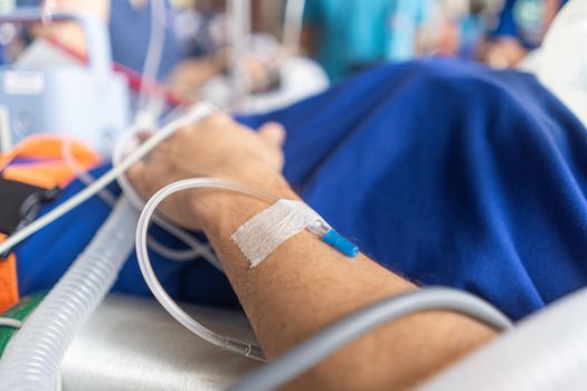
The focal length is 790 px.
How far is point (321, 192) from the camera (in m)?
0.627
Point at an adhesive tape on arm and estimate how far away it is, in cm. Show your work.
Location: (272, 229)
Edges: (239, 248), (309, 207)
Apparent span = √((309 − 239)² + (248 − 207)²) = 81 px
Actual span ≈ 5.0 cm
Distance from the camera = focal length × actual span ÷ apparent span = 790 × 5.0 ÷ 81 = 48.8 cm
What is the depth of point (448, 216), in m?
0.586
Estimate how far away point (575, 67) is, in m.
0.643
